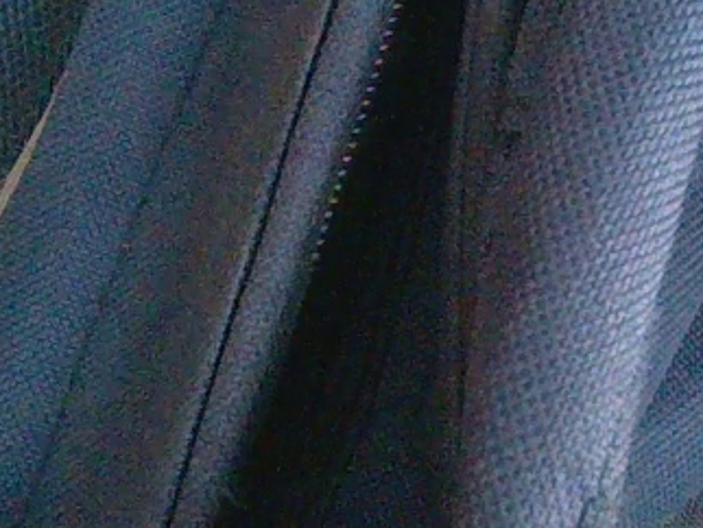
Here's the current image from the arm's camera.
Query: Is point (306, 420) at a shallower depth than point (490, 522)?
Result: No
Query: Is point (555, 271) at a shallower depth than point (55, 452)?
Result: Yes
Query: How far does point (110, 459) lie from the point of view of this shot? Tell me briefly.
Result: The camera is separated from point (110, 459) by 95 mm.
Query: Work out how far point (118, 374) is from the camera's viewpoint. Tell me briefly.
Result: The range from the camera to point (118, 374) is 97 mm.
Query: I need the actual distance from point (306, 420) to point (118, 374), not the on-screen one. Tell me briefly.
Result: The Euclidean distance from point (306, 420) to point (118, 374) measures 21 mm.
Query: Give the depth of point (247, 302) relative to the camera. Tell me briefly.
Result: Measured from the camera, point (247, 302) is 87 mm away.
